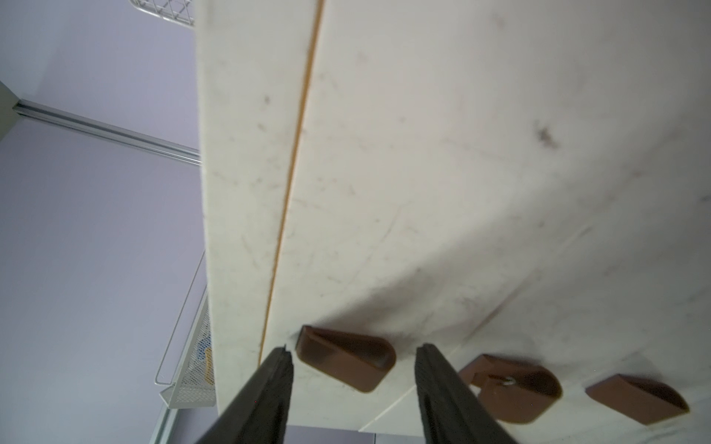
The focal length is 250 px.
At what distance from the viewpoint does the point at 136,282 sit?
0.542 m

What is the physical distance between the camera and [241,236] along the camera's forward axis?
0.069m

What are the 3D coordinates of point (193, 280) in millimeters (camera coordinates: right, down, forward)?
(-357, 132, 562)

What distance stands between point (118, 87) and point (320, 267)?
0.692m

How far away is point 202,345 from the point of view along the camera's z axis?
463 mm

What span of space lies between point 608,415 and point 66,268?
83.3 centimetres

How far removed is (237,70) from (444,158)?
44 mm

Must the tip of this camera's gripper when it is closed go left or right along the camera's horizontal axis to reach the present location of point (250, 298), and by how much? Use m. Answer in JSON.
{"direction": "left", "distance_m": 0.035}

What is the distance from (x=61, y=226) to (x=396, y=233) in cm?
79.8

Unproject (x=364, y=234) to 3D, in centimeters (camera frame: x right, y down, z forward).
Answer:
(0.3, 0.4, 6.8)

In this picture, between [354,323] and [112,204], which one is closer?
[354,323]

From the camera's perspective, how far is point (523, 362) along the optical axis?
0.348 feet

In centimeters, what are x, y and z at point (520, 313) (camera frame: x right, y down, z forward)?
(5.9, 3.1, 8.6)

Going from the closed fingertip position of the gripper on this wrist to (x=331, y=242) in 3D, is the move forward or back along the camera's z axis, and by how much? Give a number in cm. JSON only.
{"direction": "back", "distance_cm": 2.6}

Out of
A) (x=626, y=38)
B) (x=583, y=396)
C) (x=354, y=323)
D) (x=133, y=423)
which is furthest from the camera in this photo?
(x=133, y=423)

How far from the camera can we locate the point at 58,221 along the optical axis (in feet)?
1.773

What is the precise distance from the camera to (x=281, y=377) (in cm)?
8.7

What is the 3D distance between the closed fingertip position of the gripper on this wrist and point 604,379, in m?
0.117

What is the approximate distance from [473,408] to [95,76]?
76.2 centimetres

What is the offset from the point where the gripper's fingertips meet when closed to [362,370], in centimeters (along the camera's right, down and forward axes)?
(0.4, 0.5, 0.2)

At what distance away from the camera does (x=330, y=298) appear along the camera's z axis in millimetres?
84

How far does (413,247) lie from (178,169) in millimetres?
743

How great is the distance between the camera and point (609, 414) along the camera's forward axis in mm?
142

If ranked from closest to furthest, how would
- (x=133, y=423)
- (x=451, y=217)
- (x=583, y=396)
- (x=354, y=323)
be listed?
(x=451, y=217)
(x=354, y=323)
(x=583, y=396)
(x=133, y=423)

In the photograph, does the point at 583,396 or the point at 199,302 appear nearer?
the point at 583,396

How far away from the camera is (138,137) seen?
61.8cm

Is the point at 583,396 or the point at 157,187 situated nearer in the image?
the point at 583,396
